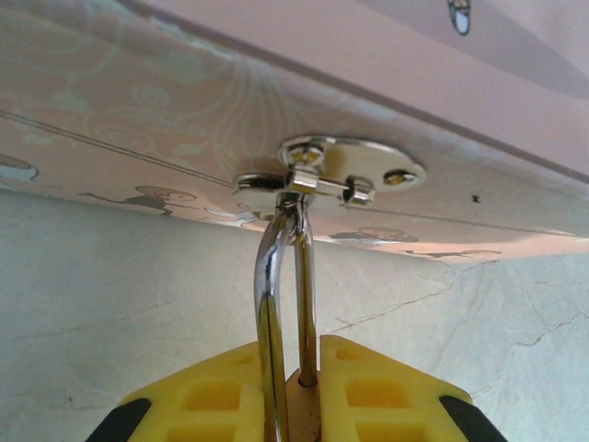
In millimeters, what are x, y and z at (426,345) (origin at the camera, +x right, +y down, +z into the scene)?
(62, 56, 162)

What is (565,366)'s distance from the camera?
0.205 m

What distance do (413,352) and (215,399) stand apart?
0.373ft

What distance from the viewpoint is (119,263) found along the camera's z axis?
113 millimetres

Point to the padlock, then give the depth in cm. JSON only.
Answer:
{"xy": [268, 276], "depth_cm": 6.6}

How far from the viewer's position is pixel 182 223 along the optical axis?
12.3 centimetres

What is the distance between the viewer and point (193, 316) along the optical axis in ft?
0.396

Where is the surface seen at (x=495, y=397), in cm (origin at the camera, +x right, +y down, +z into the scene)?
(10.2, 8.7, 17.7)

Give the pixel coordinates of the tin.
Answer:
[442, 83]

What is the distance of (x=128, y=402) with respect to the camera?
0.203ft

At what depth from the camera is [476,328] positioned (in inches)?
6.98

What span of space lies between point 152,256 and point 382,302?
95 millimetres

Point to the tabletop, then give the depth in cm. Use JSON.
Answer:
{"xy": [110, 295], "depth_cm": 11.1}

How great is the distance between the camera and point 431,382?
0.068 metres

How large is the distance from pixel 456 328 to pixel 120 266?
0.491 feet

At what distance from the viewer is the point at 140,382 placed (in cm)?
11.1

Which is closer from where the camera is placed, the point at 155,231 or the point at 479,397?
the point at 155,231

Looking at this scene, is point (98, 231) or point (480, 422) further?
point (98, 231)

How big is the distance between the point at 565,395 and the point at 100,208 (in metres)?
0.253

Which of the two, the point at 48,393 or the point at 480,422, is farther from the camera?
the point at 48,393
